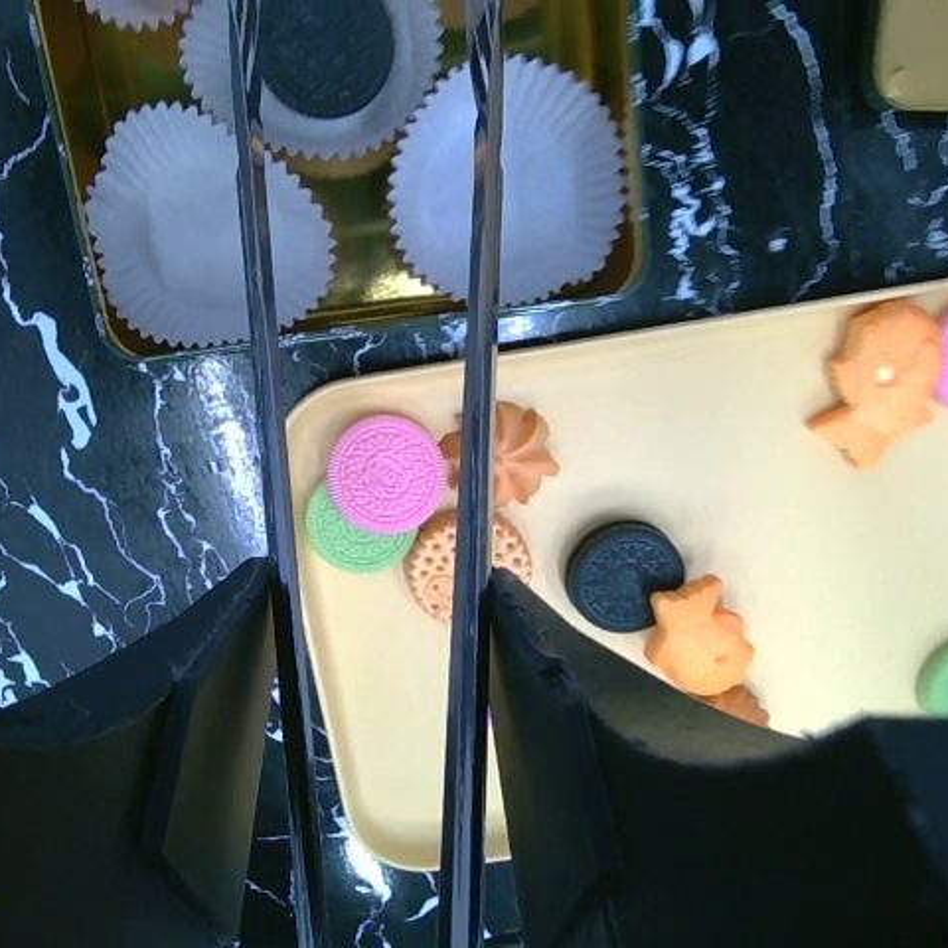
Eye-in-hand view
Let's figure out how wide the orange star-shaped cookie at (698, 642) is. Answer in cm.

4.1 centimeters

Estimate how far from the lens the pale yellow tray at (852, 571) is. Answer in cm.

31.5 centimeters

